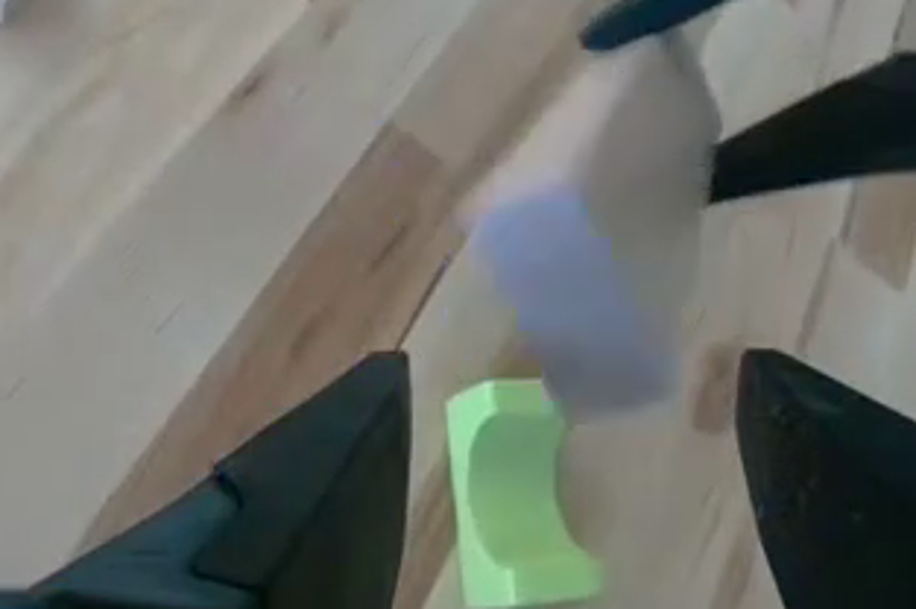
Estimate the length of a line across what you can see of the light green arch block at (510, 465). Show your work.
Actual span ~ 6.1 cm
Opposite edges: (494, 378), (536, 606)
Apparent span = sqrt((536 - 494)**2 + (606 - 378)**2) = 232 px
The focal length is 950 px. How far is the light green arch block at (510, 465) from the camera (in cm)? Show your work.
Depth = focal length * actual span / apparent span = 950 * 6.1 / 232 = 25.0 cm
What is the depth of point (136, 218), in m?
0.26
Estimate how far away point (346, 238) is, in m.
0.29
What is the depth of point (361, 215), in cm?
29.5
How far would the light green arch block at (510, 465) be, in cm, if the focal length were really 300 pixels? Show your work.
Depth = focal length * actual span / apparent span = 300 * 6.1 / 232 = 7.9 cm
